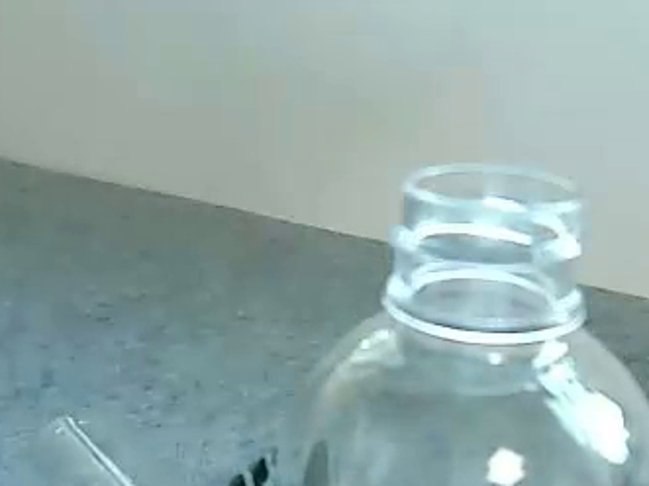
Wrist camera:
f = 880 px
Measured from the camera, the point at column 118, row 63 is 62.6 centimetres away.
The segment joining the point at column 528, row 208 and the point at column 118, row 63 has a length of 57.0 centimetres.
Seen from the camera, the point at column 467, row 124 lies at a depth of 49.7 centimetres.
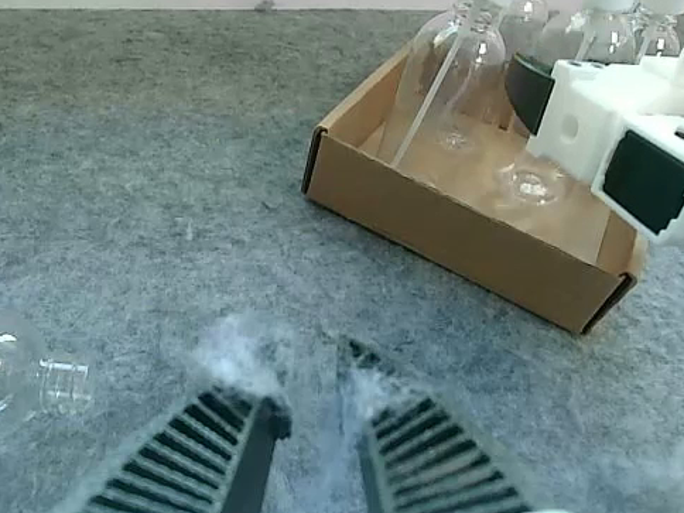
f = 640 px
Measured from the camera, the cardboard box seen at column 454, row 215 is 28.4 centimetres away.
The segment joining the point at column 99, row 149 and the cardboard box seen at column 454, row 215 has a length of 17.7 centimetres.
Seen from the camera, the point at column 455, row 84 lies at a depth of 28.3 centimetres.
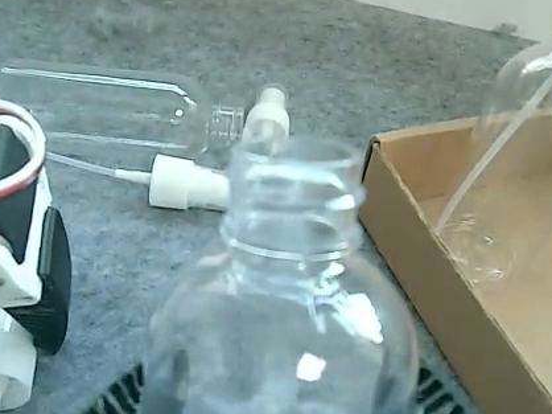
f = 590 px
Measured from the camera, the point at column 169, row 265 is 24.6 centimetres away.
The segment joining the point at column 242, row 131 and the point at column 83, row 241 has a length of 10.7 centimetres.
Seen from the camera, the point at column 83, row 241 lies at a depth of 25.1 centimetres.
